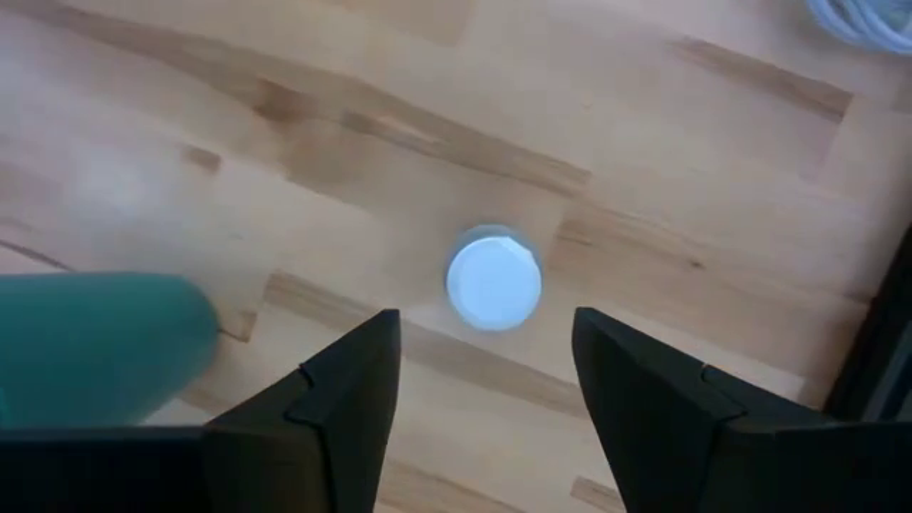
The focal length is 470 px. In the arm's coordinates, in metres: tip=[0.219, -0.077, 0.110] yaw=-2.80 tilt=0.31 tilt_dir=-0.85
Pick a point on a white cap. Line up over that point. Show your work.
White cap: at (495, 272)
Going straight down, the gripper lands at: (500, 312)
Offset right in the picture ≈ -0.001 m
Offset up in the picture ≈ 0.011 m
Picture right, in the arm's axes = (cos(yaw), sin(yaw)) = (cos(-2.80), sin(-2.80)) = (-0.942, -0.335)
Picture up, in the arm's axes = (-sin(yaw), cos(yaw)) = (0.335, -0.942)
Move = offset right × picture right + offset up × picture up = -0.001 × (-0.942, -0.335) + 0.011 × (0.335, -0.942) = (0.005, -0.010) m
New position = tip + move = (0.219, -0.077) + (0.005, -0.010) = (0.224, -0.087) m
Length of the move = √(0.005² + (-0.010)²) = 0.011 m
Lined up before moving (within 0.02 m)? 0.011 < 0.02, so yes
